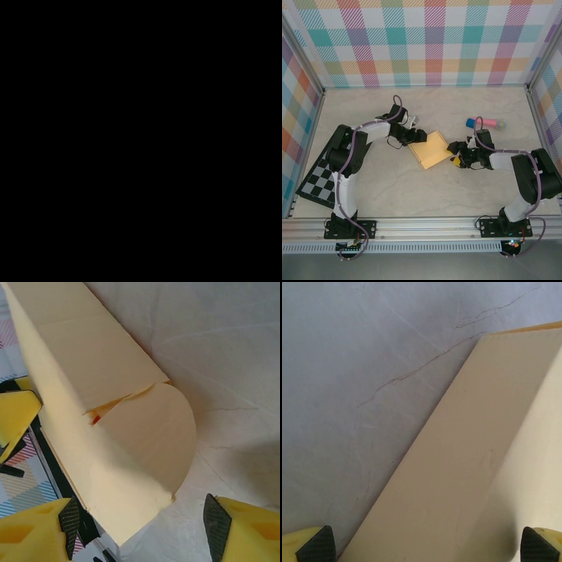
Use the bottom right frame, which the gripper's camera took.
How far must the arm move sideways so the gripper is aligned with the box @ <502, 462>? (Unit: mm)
Right by 22mm.
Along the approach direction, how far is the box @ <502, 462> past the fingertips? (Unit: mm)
5mm.
